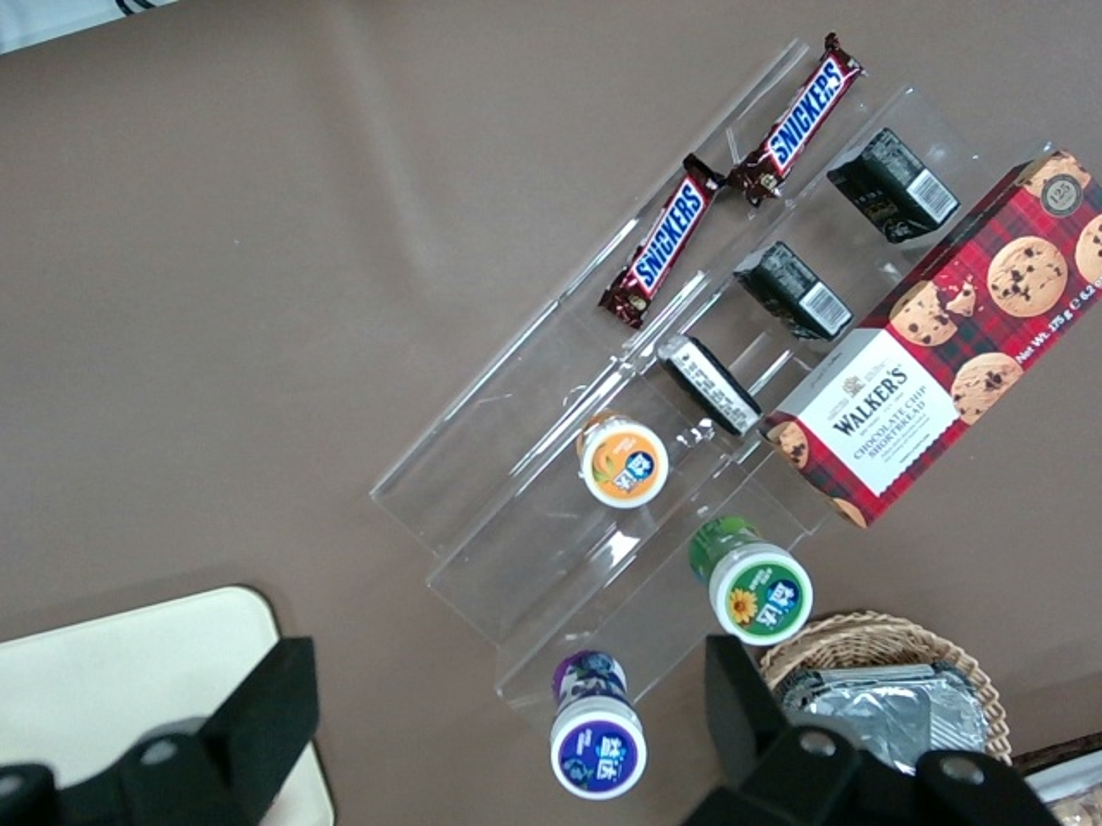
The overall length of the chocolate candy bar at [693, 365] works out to 77 mm.
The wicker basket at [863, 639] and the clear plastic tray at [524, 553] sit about 295 mm from each other.
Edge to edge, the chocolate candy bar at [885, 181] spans 72 mm.
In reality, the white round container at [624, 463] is 56 mm wide.
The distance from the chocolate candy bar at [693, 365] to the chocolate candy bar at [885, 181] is 167 mm.
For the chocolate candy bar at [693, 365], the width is 28 mm.
